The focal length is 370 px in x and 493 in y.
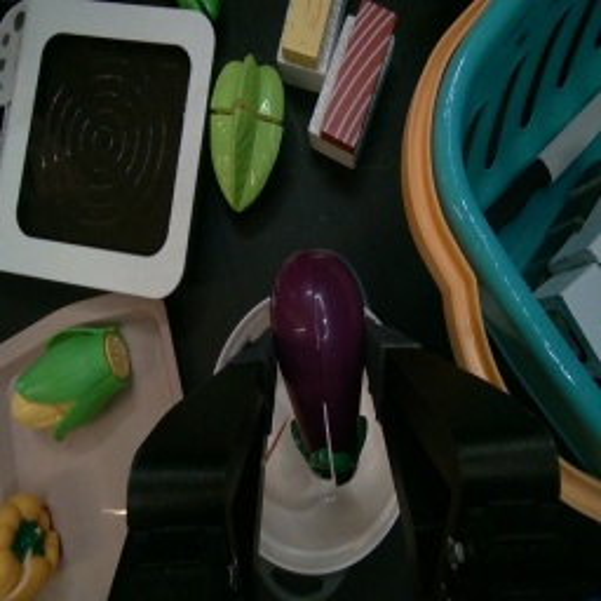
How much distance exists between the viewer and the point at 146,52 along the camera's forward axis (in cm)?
23.9

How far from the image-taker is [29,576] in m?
0.22

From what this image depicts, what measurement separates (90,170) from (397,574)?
0.27 meters

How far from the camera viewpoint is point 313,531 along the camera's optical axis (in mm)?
215

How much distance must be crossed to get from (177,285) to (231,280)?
1.54 inches

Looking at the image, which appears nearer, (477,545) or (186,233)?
(477,545)

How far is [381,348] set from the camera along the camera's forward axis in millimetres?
118

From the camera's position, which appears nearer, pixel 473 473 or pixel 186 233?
pixel 473 473

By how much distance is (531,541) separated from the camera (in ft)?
0.22

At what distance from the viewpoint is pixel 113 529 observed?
242 millimetres

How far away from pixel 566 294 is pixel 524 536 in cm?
13.8

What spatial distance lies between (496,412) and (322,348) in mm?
55

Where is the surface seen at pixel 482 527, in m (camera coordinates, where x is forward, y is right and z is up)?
(0.070, 0.034, -0.033)

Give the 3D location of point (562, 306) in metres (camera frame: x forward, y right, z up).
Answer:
(0.175, 0.124, -0.003)

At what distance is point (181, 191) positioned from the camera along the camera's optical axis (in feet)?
0.75

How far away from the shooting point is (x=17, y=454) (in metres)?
0.25

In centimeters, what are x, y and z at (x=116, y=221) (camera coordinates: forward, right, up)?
(23.2, -11.8, 3.6)

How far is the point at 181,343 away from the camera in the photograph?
0.824ft
